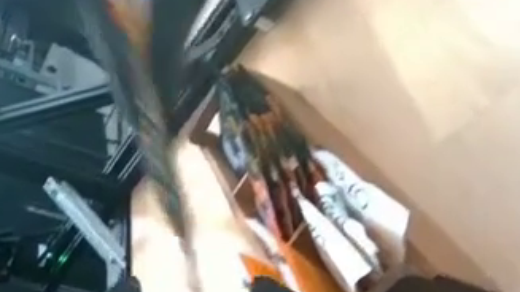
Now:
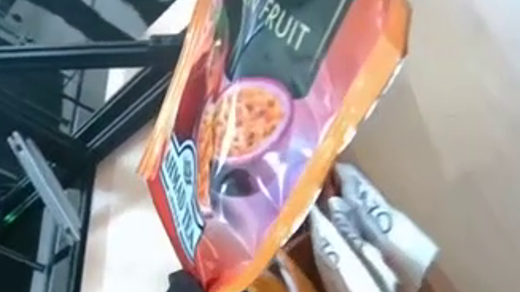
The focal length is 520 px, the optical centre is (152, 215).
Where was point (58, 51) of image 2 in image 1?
[76, 96]
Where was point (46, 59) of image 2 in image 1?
[67, 106]
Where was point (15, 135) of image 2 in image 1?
[49, 181]
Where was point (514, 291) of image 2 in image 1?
[512, 239]
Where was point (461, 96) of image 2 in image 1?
[437, 60]
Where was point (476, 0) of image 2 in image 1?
out of view
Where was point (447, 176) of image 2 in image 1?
[436, 141]
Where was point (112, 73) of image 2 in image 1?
hidden
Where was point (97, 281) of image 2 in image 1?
out of view
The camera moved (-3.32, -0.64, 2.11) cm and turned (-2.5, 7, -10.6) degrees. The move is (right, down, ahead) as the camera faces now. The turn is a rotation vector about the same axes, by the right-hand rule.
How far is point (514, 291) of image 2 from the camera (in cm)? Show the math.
Match in image 1: (512, 239)
Lens distortion: small
With the camera's turn undone = (512, 239) rotated by (2.5, -7, 10.6) degrees = (417, 271)
Parallax in x = 417 − 514 = -97 px
Pixels from centre = 417 − 152 = 265 px
Depth = (focal length × move right − pixels from centre × move ahead) ÷ parallax = (520 × (-3.32) − 265 × 2.11) ÷ (-97) = (-1726.4 − 559.15) ÷ (-97) = -2285.55 ÷ (-97) = 23.6 cm
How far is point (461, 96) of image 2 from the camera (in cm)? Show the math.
Match in image 1: (437, 60)
Lens distortion: small
With the camera's turn undone = (437, 60) rotated by (2.5, -7, 10.6) degrees = (386, 92)
Parallax in x = 386 − 461 = -75 px
Pixels from centre = 386 − 152 = 234 px
Depth = (focal length × move right − pixels from centre × move ahead) ÷ parallax = (520 × (-3.32) − 234 × 2.11) ÷ (-75) = (-1726.4 − 493.74) ÷ (-75) = -2220.14 ÷ (-75) = 29.6 cm
